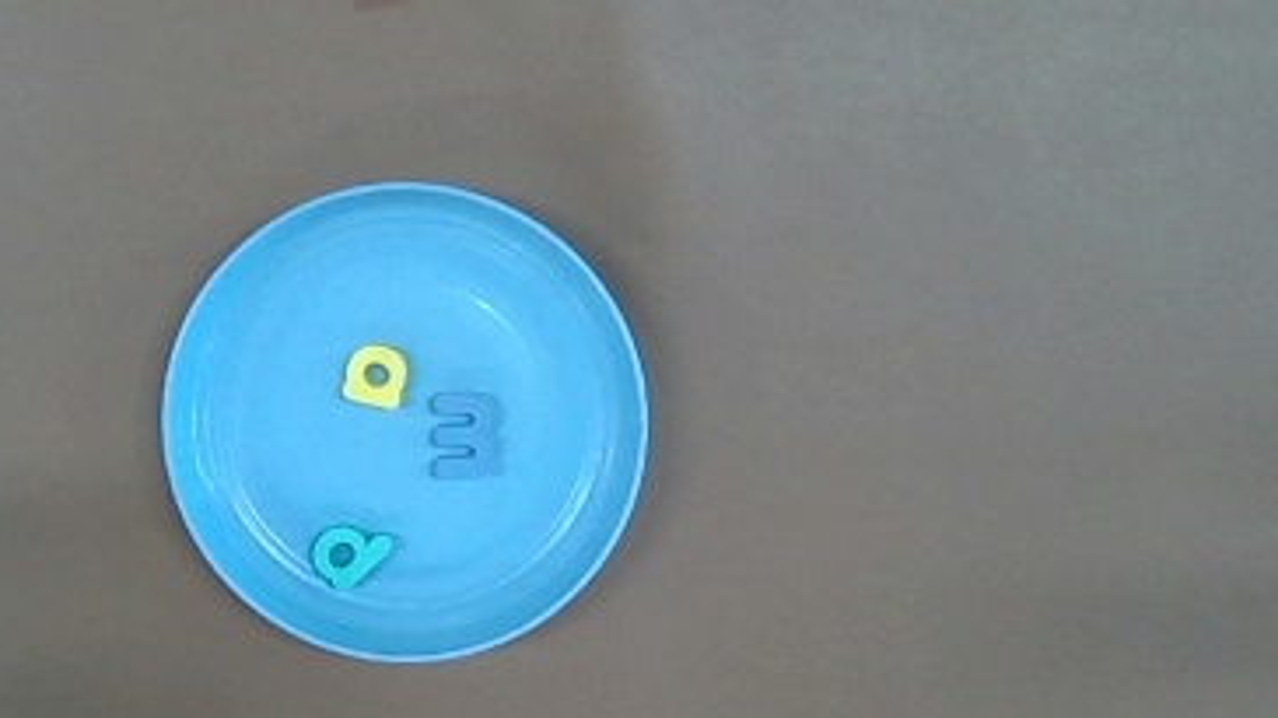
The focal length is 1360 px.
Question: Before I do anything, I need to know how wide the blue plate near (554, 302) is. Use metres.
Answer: around 0.200 metres

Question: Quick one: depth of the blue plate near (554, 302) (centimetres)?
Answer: around 56.3 centimetres

